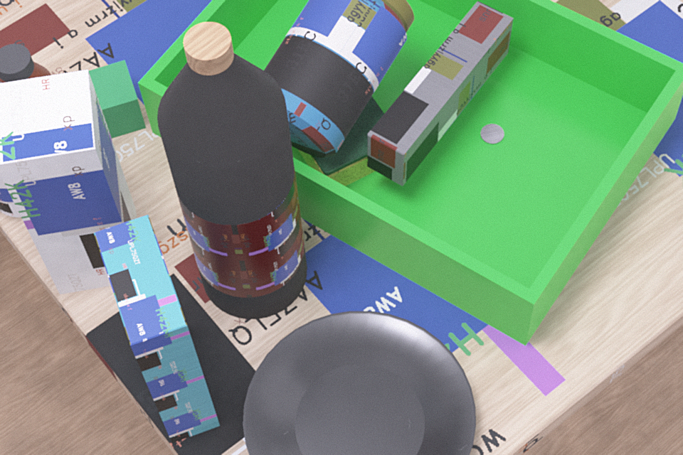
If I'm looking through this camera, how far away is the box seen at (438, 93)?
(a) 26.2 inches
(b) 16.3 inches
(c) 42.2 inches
(c) 42.2 inches
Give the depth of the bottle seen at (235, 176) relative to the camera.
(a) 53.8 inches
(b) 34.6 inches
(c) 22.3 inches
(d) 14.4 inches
(b) 34.6 inches
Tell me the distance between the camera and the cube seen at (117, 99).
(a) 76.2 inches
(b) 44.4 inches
(b) 44.4 inches
